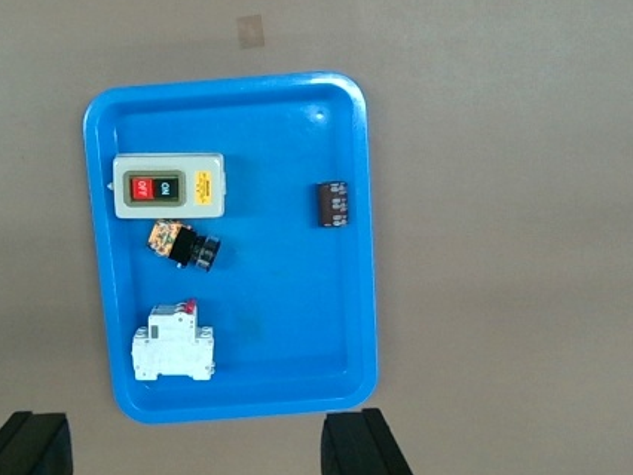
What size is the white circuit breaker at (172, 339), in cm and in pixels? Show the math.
Real size ≈ 7.8 cm
Edge pixels: (132, 341), (212, 339)
Size in pixels = √((212 − 132)² + (341 − 339)²) = 80 px
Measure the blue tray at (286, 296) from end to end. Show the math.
Real size ≈ 32.7 cm
Edge pixels: (221, 81), (247, 415)
Size in pixels = √((247 − 221)² + (415 − 81)²) = 335 px
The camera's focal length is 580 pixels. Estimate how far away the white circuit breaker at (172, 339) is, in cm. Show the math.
Depth = focal length × real size / size in pixels = 580 × 7.8 / 80 = 56.5 cm
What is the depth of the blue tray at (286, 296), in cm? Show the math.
Depth = focal length × real size / size in pixels = 580 × 32.7 / 335 = 56.6 cm
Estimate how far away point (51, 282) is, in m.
0.585
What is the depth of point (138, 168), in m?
0.513
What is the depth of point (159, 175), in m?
0.514
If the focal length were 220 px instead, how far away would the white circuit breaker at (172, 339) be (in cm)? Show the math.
Depth = focal length × real size / size in pixels = 220 × 7.8 / 80 = 21.4 cm
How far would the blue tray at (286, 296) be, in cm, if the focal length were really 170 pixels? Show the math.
Depth = focal length × real size / size in pixels = 170 × 32.7 / 335 = 16.6 cm
